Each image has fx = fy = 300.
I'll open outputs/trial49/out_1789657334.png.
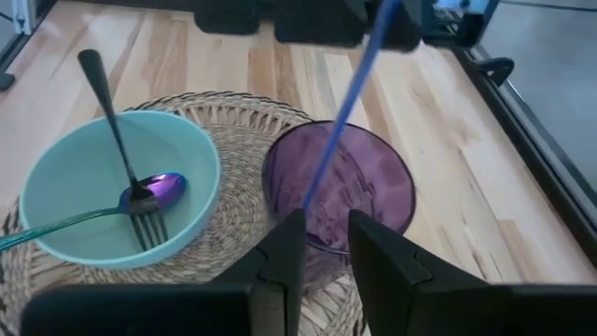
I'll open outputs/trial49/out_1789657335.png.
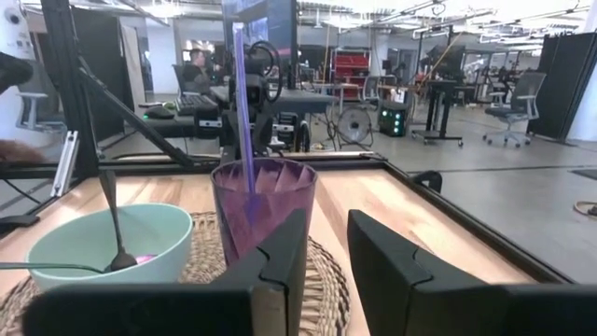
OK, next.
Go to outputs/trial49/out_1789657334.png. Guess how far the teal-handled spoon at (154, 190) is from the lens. 28.8 centimeters
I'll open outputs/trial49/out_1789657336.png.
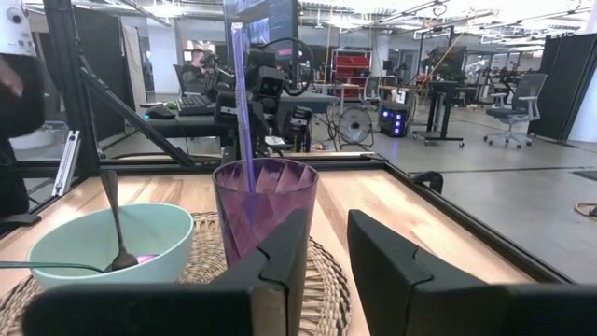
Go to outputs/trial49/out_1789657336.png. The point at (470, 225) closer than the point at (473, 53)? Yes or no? Yes
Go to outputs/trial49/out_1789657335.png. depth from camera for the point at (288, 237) 7.9 centimeters
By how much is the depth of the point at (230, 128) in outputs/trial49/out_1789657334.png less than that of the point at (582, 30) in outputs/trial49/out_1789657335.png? 457.2 centimeters
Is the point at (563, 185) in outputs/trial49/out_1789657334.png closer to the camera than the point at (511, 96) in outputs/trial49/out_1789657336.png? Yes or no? Yes
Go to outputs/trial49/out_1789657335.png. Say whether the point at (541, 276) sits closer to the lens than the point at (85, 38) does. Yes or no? Yes
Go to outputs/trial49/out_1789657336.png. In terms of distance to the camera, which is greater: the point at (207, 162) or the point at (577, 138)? The point at (577, 138)
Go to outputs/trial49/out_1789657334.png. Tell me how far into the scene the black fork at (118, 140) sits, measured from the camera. 27.9 centimeters
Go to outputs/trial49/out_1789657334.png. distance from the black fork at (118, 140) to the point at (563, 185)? 54.5 centimeters
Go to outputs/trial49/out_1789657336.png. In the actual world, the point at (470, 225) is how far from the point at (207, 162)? 59.4 centimeters
